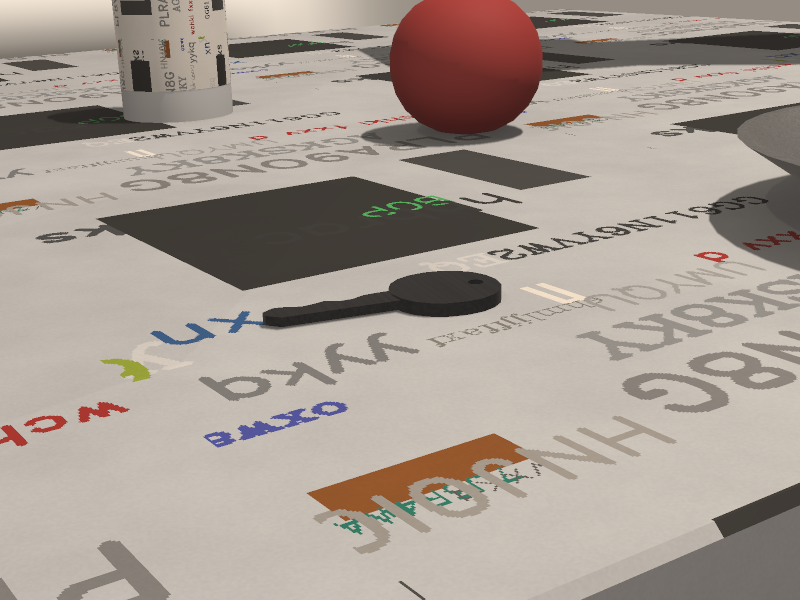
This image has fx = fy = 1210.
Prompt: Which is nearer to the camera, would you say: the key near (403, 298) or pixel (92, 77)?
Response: key near (403, 298)

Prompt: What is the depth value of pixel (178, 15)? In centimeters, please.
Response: 57.4

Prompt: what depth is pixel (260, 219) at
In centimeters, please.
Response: 38.6

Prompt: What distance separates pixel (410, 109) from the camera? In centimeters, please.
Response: 51.4

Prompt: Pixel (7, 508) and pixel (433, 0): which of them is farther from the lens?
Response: pixel (433, 0)

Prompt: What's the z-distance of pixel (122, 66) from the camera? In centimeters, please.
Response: 59.1

